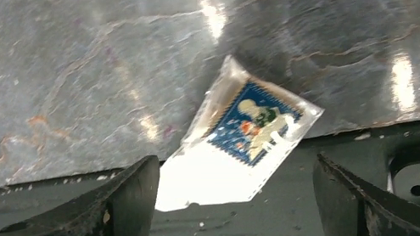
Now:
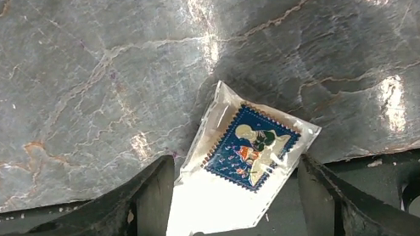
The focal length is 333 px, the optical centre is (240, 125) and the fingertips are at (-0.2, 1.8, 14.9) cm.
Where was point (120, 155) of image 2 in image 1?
[118, 129]
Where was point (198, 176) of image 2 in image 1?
[199, 147]
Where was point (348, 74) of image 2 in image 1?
[335, 48]
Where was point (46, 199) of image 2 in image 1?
[50, 172]
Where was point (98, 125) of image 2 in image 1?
[97, 99]
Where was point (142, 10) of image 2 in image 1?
out of view
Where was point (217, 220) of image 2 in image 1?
[212, 191]
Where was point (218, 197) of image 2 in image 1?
[217, 169]
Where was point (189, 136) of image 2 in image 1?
[184, 110]
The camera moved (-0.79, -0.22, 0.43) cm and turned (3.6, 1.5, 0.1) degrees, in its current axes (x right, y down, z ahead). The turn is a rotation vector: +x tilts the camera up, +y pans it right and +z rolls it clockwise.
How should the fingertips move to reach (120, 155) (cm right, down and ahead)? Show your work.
Match in image 1: (118, 129)
Lens distortion: small
Without the rotation = (118, 129) rotated by (-3.6, -1.5, -0.1) degrees = (108, 150)
Parallax in x = 108 - 120 = -12 px
Pixels from centre = 108 - 240 = -132 px
Depth = (focal length * move right - pixels from centre * move ahead) / parallax = (333 * (-0.79) - (-132) * 0.43) / (-12) = (-263.07 - (-56.76)) / (-12) = -206.31 / (-12) = 17.2 cm
Right of the camera = (x - centre x) * depth / focal length = (120 - 240) * 17.2 / 333 = -6.2 cm
Down from the camera = (y - centre y) * depth / focal length = (155 - 125) * 17.2 / 333 = 1.5 cm
From the fingertips = (right, down, depth) - fingertips = (-6.2, 1.5, 17.2) - (-0.2, 1.8, 14.9) = (-6.0, -0.3, 2.3) cm
Between the fingers? no
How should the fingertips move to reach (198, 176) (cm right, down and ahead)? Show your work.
Match in image 1: (199, 147)
Lens distortion: too large to triangulate
Depth by eye ~ 15.8 cm
Right of the camera = (x - centre x) * depth / focal length = (198 - 240) * 15.8 / 333 = -2.0 cm
Down from the camera = (y - centre y) * depth / focal length = (176 - 125) * 15.8 / 333 = 2.4 cm
From the fingertips = (right, down, depth) - fingertips = (-2.0, 2.4, 15.8) - (-0.2, 1.8, 14.9) = (-1.8, 0.6, 0.9) cm
Between the fingers? maybe
